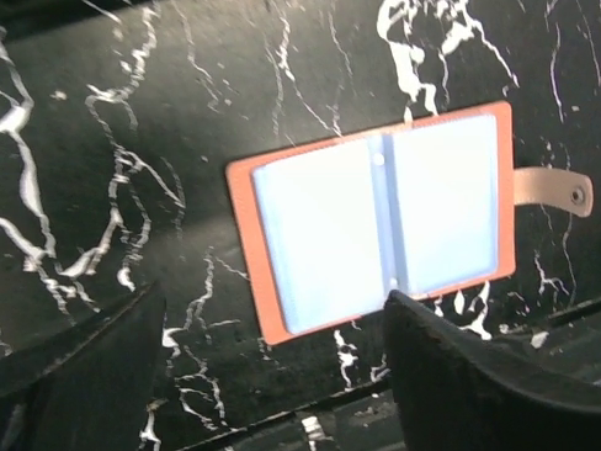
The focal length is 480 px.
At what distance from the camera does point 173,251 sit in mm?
245

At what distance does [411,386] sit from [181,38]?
0.180 metres

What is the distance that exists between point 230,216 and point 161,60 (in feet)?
0.266

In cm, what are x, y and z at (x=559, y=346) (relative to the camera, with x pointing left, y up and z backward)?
(-18.0, -8.4, -33.9)

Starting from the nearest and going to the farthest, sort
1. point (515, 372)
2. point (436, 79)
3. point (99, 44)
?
point (515, 372) → point (99, 44) → point (436, 79)

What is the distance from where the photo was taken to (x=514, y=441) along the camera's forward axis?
6.8cm

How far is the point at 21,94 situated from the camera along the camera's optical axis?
207mm

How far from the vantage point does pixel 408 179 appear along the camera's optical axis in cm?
26.2

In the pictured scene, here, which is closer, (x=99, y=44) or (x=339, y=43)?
(x=99, y=44)

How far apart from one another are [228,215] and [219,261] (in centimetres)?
2.6

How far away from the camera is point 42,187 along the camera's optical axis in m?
0.219

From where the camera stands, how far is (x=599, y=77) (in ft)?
0.935

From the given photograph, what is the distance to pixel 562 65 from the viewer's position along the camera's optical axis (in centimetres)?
27.6

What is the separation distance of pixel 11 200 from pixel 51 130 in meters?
0.038

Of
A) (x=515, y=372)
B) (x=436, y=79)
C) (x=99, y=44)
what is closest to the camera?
(x=515, y=372)

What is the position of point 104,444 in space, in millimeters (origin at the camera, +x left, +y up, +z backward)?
(42, -46, -99)

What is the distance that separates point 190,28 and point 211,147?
5.4cm

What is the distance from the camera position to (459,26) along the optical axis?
254 millimetres

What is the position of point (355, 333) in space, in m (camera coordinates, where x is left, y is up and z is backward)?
(-0.032, -0.064, -0.289)

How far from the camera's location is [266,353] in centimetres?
27.6

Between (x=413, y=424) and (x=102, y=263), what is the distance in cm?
17.7

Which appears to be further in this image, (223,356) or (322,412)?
(322,412)

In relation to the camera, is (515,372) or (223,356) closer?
(515,372)
